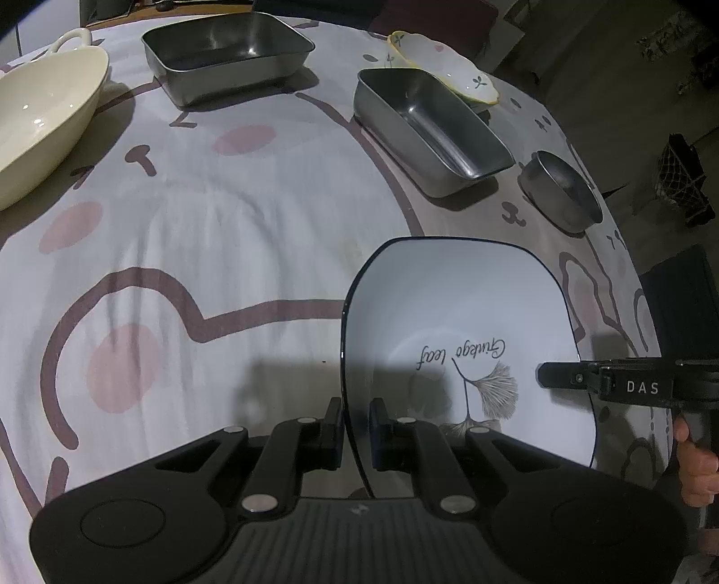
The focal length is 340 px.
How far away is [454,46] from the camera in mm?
1419

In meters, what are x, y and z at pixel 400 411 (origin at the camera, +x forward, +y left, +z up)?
(0.185, -0.023, -0.047)

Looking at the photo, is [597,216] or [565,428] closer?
[565,428]

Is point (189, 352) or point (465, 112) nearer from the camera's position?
point (189, 352)

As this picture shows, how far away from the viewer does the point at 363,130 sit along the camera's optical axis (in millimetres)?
262

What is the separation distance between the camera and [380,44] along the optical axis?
0.340 meters

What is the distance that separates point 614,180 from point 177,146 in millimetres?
2722

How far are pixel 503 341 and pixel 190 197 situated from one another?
23.7 centimetres

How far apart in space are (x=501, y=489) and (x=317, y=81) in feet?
1.159

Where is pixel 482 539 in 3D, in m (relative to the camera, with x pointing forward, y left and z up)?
(0.048, -0.022, -0.037)

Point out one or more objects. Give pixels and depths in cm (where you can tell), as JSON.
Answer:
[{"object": "square steel pan", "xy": [224, 50]}, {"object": "worktop", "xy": [224, 234], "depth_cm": 18.9}, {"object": "flowery yellow-rimmed dish", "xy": [444, 67], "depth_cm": 34.1}, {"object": "cream handled dish", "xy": [41, 121]}, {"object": "long steel tray", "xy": [432, 130], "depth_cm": 29.4}]

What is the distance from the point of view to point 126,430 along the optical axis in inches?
5.43

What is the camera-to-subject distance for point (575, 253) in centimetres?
33.5

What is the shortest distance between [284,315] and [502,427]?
164mm

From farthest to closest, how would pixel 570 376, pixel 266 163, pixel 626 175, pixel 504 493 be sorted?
1. pixel 626 175
2. pixel 266 163
3. pixel 570 376
4. pixel 504 493

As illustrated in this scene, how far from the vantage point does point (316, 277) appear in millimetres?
203

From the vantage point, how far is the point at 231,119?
0.216 metres

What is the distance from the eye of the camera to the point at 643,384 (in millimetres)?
133
